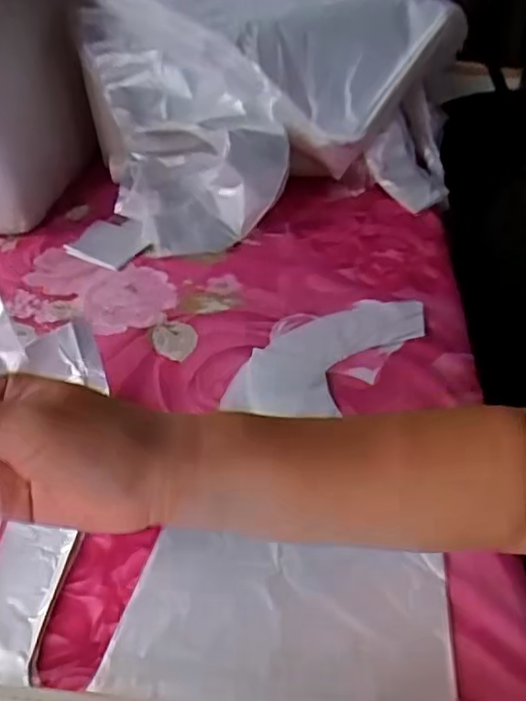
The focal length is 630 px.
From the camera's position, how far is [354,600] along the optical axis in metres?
0.379

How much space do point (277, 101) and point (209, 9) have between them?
4.75 inches

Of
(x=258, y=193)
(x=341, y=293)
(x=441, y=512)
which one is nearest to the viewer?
(x=441, y=512)

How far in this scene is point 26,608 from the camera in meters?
0.387

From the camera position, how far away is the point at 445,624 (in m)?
0.363

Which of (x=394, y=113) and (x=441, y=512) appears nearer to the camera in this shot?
(x=441, y=512)

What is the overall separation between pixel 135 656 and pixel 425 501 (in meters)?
0.198

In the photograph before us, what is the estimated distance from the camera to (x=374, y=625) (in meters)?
0.366

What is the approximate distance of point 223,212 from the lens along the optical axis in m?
0.734

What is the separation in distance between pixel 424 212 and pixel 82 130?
1.459 ft

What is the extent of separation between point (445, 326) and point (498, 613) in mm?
294

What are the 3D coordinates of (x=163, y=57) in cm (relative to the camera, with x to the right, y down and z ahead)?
(-11.4, -32.5, 77.8)

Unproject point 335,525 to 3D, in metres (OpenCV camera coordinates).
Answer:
(0.035, 0.086, 0.297)

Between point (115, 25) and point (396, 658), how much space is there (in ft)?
2.455

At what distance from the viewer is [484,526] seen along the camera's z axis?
1.039 ft

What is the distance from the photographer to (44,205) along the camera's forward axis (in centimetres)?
83.8

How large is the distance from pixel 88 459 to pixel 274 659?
0.197m

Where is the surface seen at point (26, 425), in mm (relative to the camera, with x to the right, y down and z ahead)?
(-86, 28, 224)

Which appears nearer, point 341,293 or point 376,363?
point 376,363

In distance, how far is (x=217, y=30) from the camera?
75.9 centimetres

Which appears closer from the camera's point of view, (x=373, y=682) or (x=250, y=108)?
(x=373, y=682)

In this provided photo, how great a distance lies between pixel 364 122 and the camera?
776mm

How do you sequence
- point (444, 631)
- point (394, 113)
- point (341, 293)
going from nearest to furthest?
point (444, 631), point (341, 293), point (394, 113)
